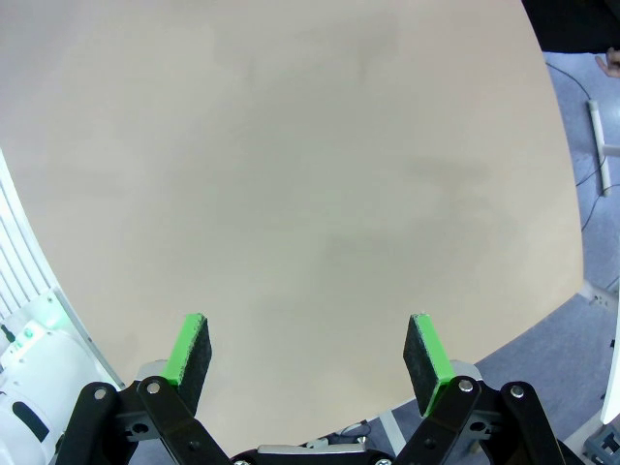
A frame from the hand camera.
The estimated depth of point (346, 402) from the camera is 37.7 cm.
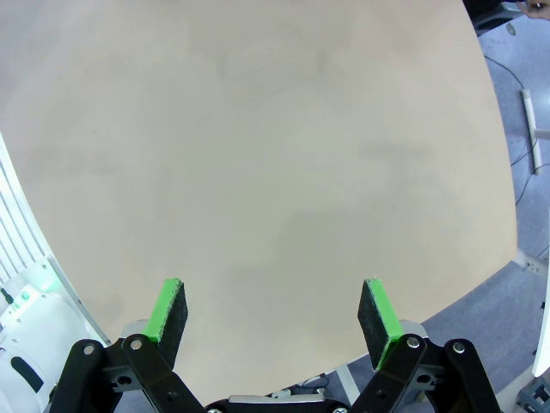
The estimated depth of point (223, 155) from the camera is 30.2 cm.
